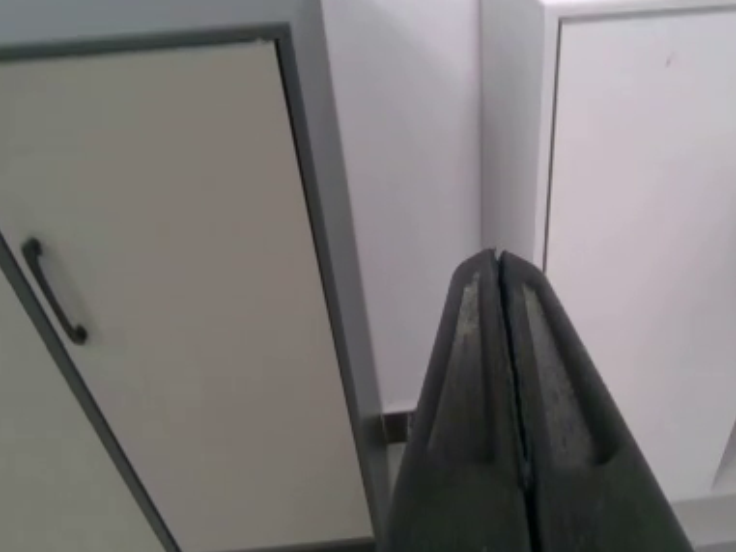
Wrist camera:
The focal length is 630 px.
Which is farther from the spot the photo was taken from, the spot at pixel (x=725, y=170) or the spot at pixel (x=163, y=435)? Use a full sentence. Between the spot at pixel (x=725, y=170) and the spot at pixel (x=163, y=435), the greater distance from the camera belongs to the spot at pixel (x=163, y=435).
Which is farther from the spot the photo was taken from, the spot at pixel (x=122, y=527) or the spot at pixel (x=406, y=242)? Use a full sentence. Between the spot at pixel (x=122, y=527) and the spot at pixel (x=406, y=242), the greater distance from the camera belongs to the spot at pixel (x=406, y=242).
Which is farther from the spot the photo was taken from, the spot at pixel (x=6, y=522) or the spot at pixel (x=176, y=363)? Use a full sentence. Between the spot at pixel (x=6, y=522) and the spot at pixel (x=176, y=363), the greater distance from the camera belongs to the spot at pixel (x=6, y=522).
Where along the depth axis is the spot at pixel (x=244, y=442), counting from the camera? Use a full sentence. The range from the camera to the spot at pixel (x=244, y=442) is 54.9cm.
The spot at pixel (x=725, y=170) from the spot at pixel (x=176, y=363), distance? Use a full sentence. The spot at pixel (x=725, y=170) and the spot at pixel (x=176, y=363) sit about 42.0cm from each other.
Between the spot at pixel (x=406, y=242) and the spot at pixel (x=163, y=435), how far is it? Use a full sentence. As the crow flies, the spot at pixel (x=163, y=435) to the spot at pixel (x=406, y=242) is 31.9cm.
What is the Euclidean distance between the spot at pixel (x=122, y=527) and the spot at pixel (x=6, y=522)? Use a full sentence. The distance of the spot at pixel (x=122, y=527) from the spot at pixel (x=6, y=522) is about 9.6cm.
